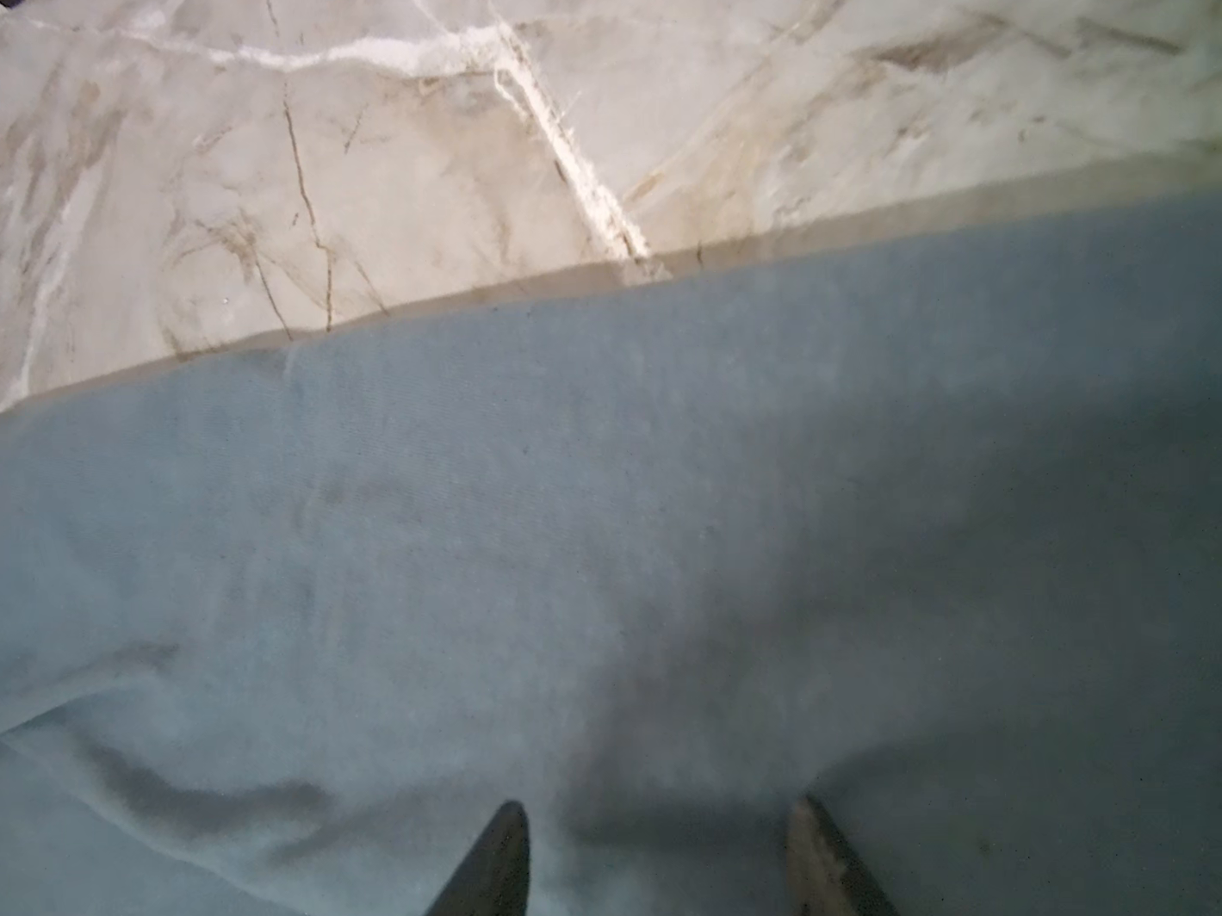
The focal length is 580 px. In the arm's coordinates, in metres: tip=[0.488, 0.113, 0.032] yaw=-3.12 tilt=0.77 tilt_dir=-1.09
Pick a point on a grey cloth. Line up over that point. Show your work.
Grey cloth: at (985, 532)
Where the gripper would land: (680, 810)
Error right in the picture ≈ 0.054 m
Error up in the picture ≈ 0.044 m
Picture right, in the arm's axes = (cos(yaw), sin(yaw)) = (cos(-3.12), sin(-3.12)) = (-1.000, -0.022)
Picture up, in the arm's axes = (-sin(yaw), cos(yaw)) = (0.022, -1.000)
Move = error right × picture right + error up × picture up = 0.054 × (-1.000, -0.022) + 0.044 × (0.022, -1.000) = (-0.053, -0.045) m
Target = tip + move = (0.488, 0.113) + (-0.053, -0.045) = (0.435, 0.068) m
Length of the move = √((-0.053)² + (-0.045)²) = 0.070 m
Lined up already (within 0.02 m)? 0.070 ≥ 0.02, so no
